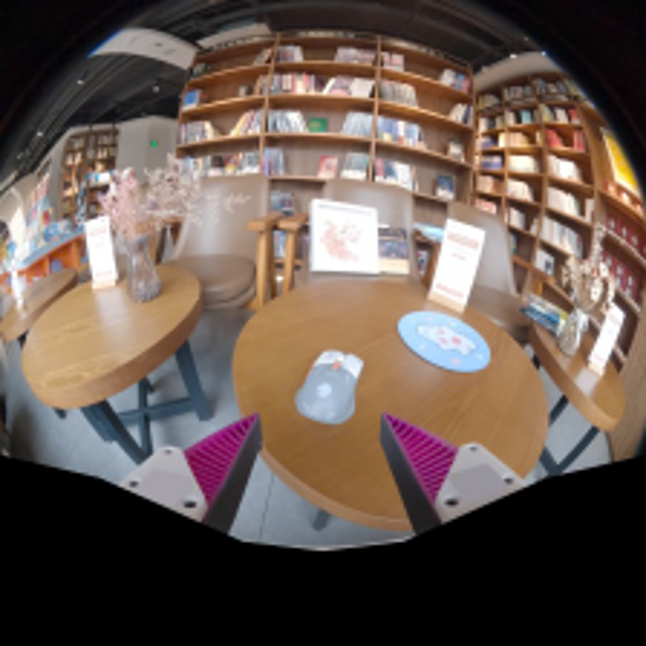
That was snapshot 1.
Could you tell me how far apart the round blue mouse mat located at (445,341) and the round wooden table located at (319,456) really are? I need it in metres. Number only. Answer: 0.333
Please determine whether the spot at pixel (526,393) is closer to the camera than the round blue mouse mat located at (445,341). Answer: Yep
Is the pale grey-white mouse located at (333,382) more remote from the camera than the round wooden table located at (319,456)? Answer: Yep
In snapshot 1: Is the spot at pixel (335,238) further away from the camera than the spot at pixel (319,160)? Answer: Nope
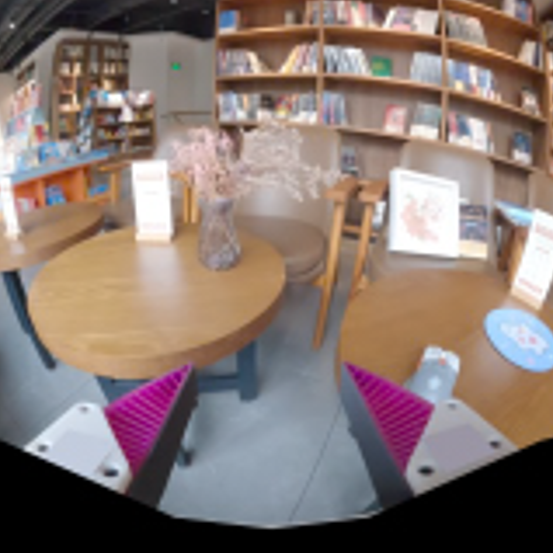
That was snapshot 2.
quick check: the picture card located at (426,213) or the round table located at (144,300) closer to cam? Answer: round table
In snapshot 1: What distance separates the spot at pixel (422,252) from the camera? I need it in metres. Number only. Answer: 2.067
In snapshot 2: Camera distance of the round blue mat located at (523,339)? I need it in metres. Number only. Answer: 0.430
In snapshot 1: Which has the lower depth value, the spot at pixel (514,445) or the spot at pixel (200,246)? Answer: spot at pixel (514,445)
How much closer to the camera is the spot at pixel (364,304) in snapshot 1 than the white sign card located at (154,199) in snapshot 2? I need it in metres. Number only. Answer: 0.172
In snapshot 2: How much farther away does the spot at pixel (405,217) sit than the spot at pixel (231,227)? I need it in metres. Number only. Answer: 0.357
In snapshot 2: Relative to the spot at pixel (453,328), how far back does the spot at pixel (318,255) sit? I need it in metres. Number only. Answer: 0.536
